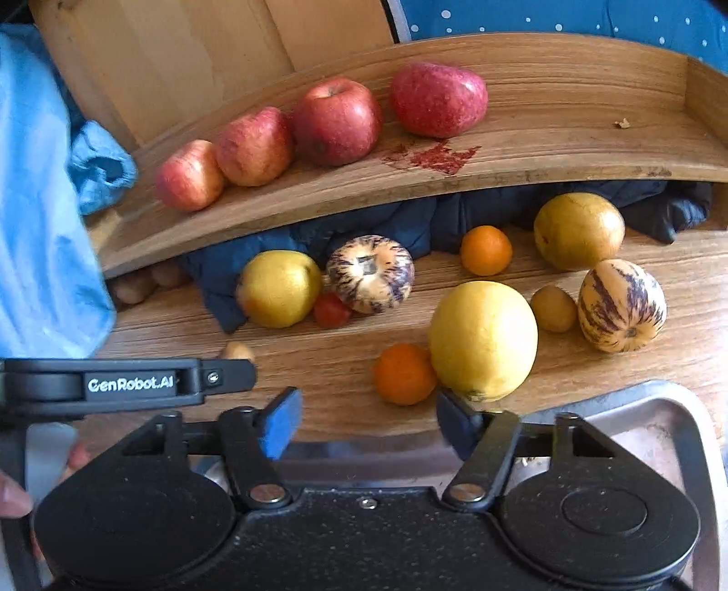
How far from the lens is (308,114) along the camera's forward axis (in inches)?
7.95

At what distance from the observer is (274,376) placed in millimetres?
224

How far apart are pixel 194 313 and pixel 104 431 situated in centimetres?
15.1

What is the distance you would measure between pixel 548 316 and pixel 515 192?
0.089m

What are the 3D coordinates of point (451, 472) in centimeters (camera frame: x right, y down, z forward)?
(4.2, 7.9, 15.3)

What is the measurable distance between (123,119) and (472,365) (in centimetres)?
41.8

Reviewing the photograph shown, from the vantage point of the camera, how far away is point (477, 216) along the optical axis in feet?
0.729

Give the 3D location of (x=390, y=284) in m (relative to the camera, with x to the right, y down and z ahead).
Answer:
(0.014, -0.017, 0.198)

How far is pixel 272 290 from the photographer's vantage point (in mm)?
210

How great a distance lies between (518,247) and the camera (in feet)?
0.757

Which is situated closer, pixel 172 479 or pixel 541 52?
pixel 172 479

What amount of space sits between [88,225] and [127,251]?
0.318ft

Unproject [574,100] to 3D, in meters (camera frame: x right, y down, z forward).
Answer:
(0.180, -0.186, 0.211)

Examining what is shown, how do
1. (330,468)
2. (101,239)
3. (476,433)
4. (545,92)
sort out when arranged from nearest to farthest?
(476,433) < (330,468) < (545,92) < (101,239)

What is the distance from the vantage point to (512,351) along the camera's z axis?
0.141 m

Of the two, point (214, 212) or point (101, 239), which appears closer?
point (214, 212)

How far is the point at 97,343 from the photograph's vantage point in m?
0.312

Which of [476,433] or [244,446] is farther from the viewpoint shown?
[476,433]

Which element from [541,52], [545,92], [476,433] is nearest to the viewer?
[476,433]

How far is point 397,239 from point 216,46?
250 millimetres

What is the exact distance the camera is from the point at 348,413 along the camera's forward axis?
193 mm

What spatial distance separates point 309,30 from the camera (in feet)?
0.675

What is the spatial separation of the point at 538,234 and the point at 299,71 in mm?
233
